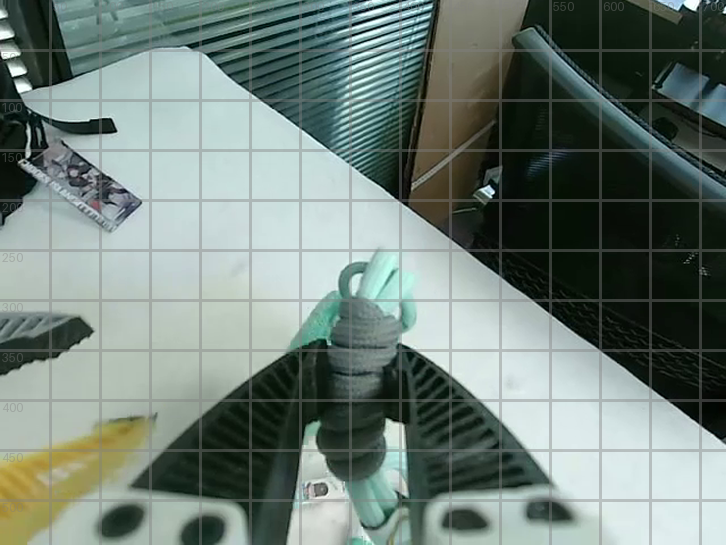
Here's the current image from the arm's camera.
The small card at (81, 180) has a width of forty-four millimetres.
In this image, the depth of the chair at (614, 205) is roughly five hundred twenty millimetres.
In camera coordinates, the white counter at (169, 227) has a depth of five hundred nine millimetres.
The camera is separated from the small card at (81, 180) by four hundred ninety-five millimetres.
